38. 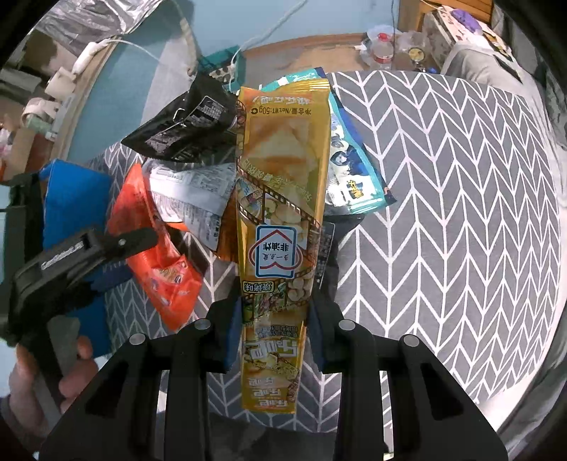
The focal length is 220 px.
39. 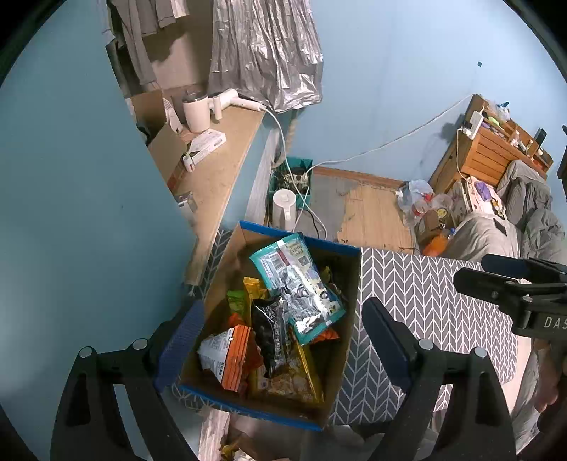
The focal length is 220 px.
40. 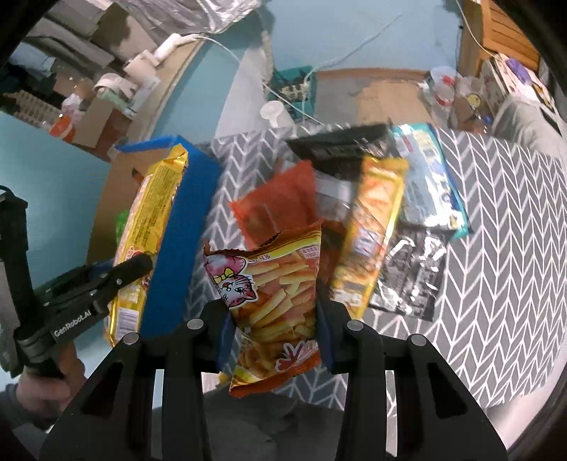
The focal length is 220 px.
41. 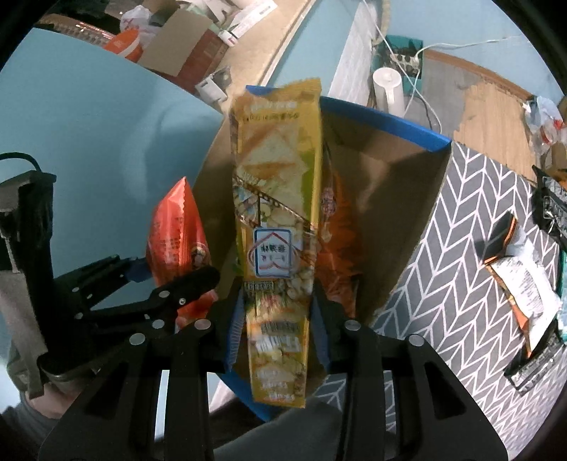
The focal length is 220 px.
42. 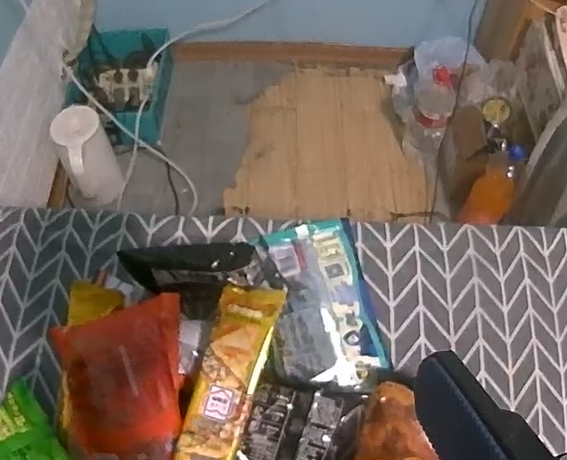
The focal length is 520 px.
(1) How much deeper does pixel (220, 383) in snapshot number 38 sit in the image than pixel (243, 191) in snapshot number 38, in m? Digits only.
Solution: 0.105
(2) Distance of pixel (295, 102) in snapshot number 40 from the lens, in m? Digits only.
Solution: 1.020
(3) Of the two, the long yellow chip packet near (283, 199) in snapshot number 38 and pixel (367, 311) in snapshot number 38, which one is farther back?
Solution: pixel (367, 311) in snapshot number 38
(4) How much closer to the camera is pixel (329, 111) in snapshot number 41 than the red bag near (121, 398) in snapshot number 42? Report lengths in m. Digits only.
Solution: 0.127
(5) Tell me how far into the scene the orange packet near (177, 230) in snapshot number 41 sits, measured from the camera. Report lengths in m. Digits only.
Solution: 0.128
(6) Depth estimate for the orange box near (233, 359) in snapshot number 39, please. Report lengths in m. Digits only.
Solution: 0.221
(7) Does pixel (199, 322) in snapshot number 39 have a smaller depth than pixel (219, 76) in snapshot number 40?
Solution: yes
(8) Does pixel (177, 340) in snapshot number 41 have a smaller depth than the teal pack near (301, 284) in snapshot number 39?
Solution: yes
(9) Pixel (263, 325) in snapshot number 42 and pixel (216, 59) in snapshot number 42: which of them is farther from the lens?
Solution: pixel (216, 59) in snapshot number 42
